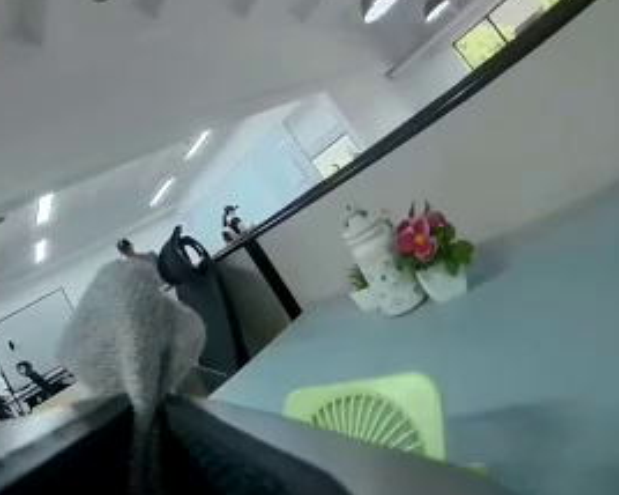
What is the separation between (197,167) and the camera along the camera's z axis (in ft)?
18.237

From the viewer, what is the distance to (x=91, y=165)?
2.265 metres

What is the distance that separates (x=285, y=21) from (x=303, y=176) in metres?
2.301

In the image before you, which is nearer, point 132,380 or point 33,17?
point 132,380

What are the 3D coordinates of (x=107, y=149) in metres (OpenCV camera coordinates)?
(-1.559, -0.798, 2.382)

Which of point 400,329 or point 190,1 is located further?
point 190,1

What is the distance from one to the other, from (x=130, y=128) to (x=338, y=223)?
8.251ft

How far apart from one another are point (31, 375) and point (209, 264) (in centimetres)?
363.9

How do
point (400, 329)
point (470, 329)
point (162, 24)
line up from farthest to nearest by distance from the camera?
point (162, 24) → point (400, 329) → point (470, 329)

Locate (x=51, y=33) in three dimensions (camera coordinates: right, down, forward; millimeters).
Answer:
(-2067, -1919, 2118)

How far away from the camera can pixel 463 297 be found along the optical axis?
551mm

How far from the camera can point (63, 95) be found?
2200mm

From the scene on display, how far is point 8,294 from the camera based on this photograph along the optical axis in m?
3.985

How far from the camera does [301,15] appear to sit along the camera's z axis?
466.5 centimetres

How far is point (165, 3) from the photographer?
296.9cm

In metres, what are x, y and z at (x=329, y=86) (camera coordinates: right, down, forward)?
(0.400, -2.323, 5.087)

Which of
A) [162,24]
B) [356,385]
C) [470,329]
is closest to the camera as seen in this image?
[356,385]

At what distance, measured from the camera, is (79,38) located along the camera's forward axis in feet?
8.014

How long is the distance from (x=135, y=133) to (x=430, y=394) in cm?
300.7

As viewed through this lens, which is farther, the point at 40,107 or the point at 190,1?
the point at 190,1

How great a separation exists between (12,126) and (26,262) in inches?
135.55

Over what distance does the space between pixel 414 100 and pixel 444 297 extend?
20.455 ft

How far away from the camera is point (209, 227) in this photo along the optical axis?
17.277ft
